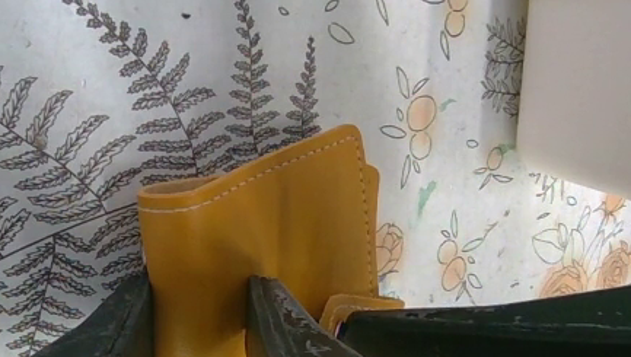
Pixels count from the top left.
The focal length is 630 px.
[request] I need to know: is pixel [373, 220] over 38 cm from the camera? True or false?
[reply] False.
[request] In terms of depth, which comes first from the camera: pixel [532, 214] or pixel [147, 152]?
[reply] It looks like pixel [147, 152] is nearer.
[request] Range to pixel [604, 19]?
[reply] That's 19.8 cm.
[request] Please report the distance between the lens and pixel [168, 93].
[reply] 14.2 cm, roughly.
[request] Can you measure pixel [604, 19] to pixel [216, 241]?
[reply] Just about 13.5 cm.
[request] Work out whether pixel [598, 51] or pixel [216, 241] is the more distant one.
[reply] Pixel [598, 51] is the farther one.
